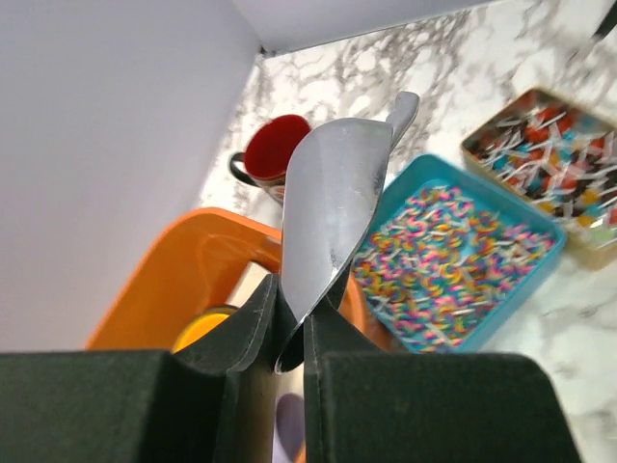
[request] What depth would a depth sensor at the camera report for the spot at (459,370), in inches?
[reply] Somewhere near 1.3 inches.
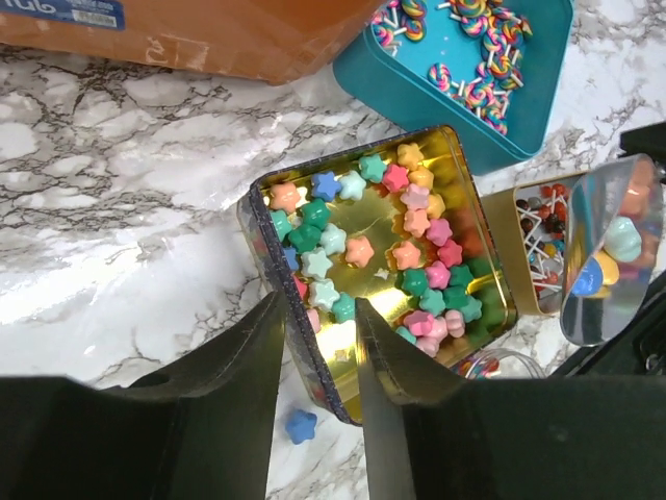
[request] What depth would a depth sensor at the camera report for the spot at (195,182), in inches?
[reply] Somewhere near 11.0 inches.
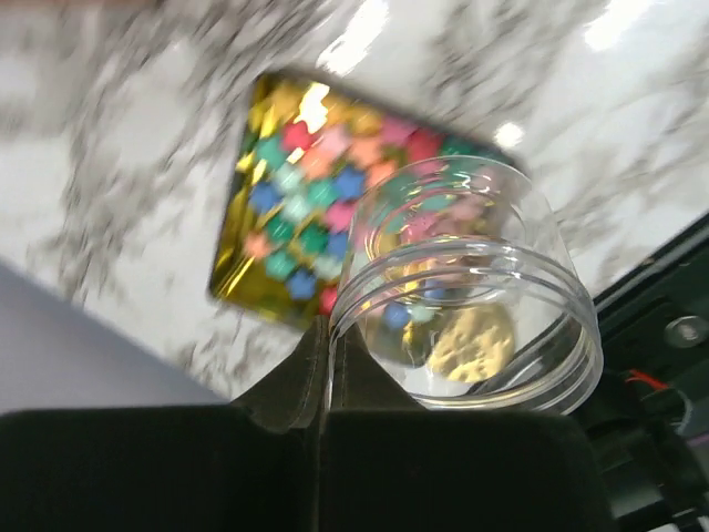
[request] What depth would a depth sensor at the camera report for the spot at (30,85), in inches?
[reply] Somewhere near 12.2 inches.
